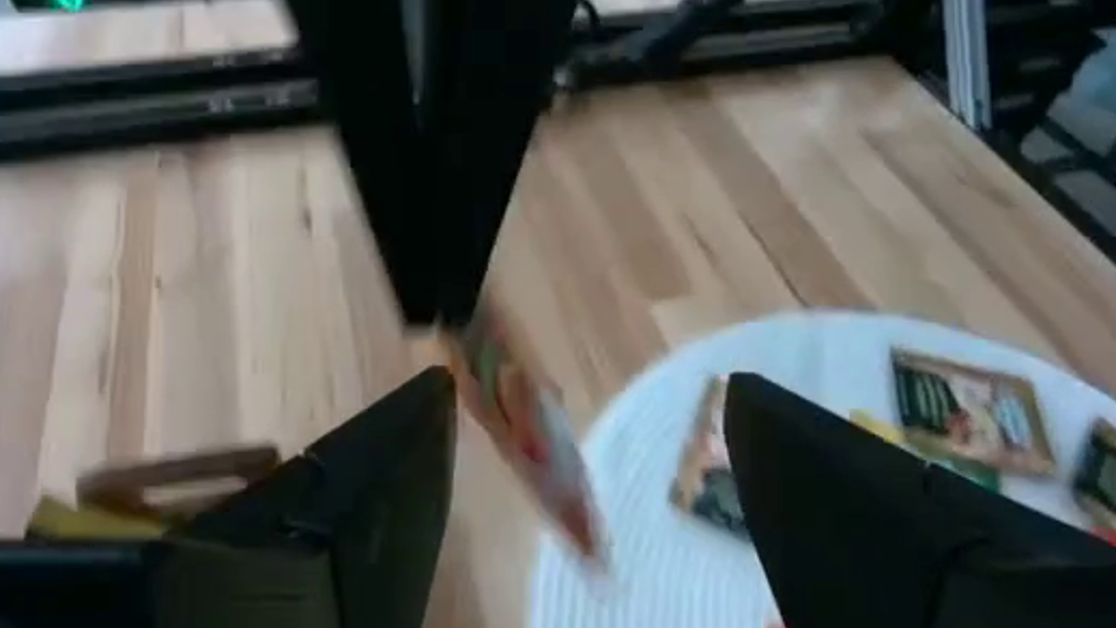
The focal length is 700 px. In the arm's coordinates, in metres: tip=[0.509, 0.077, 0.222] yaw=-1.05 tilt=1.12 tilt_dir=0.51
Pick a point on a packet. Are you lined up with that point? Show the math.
Packet: at (530, 437)
Where the gripper would land if it went straight down: below the picture
Offset right in the picture ≈ -0.012 m
Offset up in the picture ≈ 0.003 m
Picture right, in the arm's axes = (cos(yaw), sin(yaw)) = (cos(-1.05), sin(-1.05)) = (0.498, -0.867)
Picture up, in the arm's axes = (-sin(yaw), cos(yaw)) = (0.867, 0.498)
Move = offset right × picture right + offset up × picture up = -0.012 × (0.498, -0.867) + 0.003 × (0.867, 0.498) = (-0.003, 0.012) m
New position = tip + move = (0.509, 0.077) + (-0.003, 0.012) = (0.506, 0.089) m
Length of the move = √((-0.003)² + 0.012²) = 0.012 m
Lined up (within 0.02 m)? 0.012 < 0.02, so yes
